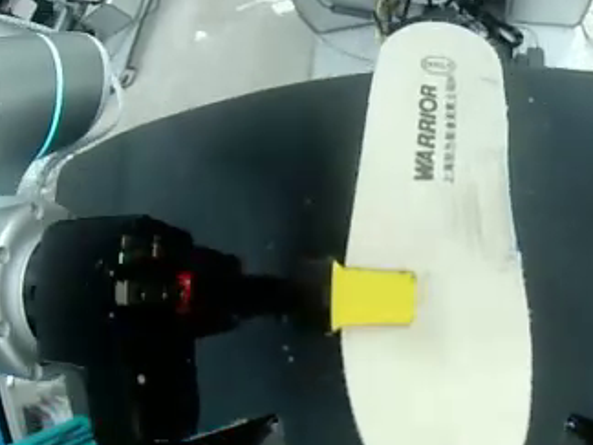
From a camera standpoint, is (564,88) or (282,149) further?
(282,149)

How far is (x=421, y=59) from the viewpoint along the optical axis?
18.0 cm

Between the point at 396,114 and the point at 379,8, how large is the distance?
96.5 cm

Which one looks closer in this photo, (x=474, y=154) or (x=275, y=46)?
(x=474, y=154)

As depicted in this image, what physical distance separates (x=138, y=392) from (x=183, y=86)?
1.537 meters

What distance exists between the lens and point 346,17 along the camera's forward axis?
1.025 m

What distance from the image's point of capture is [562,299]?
0.257 meters

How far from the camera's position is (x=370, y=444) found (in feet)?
0.481

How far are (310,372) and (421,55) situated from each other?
28.6 cm

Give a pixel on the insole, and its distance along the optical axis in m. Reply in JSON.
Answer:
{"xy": [447, 187], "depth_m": 0.162}

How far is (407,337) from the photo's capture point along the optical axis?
15.3 centimetres

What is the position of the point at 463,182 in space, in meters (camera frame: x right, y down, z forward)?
(0.073, -0.019, 0.160)

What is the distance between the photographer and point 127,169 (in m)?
0.484

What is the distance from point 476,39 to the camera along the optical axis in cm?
17.5

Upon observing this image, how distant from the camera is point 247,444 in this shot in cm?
7.8

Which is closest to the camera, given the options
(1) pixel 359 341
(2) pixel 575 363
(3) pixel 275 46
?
(1) pixel 359 341

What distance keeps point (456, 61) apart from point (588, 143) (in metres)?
0.187

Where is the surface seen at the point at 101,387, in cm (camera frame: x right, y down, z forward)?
(-8.8, 6.1, 13.9)
